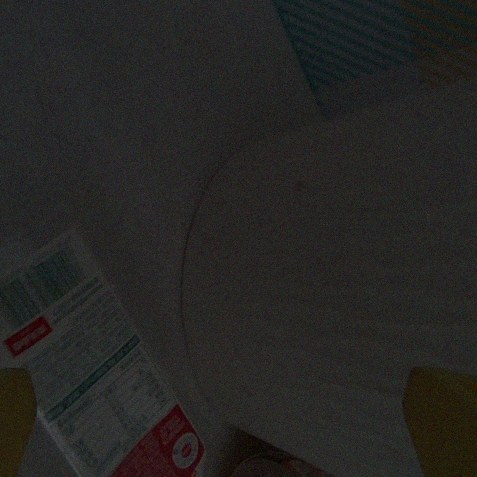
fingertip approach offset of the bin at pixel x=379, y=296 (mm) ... 60
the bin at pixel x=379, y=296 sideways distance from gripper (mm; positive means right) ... 61
